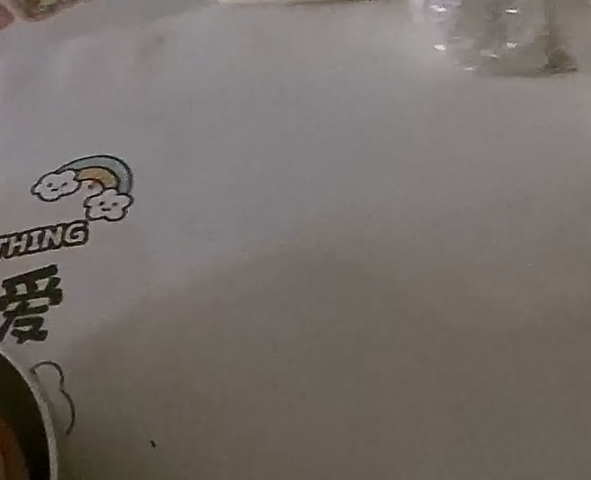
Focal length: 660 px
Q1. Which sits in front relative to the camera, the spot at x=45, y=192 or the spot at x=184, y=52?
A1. The spot at x=45, y=192

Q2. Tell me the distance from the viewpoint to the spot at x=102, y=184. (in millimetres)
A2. 318 millimetres

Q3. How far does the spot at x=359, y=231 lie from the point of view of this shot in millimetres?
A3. 284 millimetres

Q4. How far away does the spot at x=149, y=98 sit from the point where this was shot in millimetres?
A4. 353 millimetres

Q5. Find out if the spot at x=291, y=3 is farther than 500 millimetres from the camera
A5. No

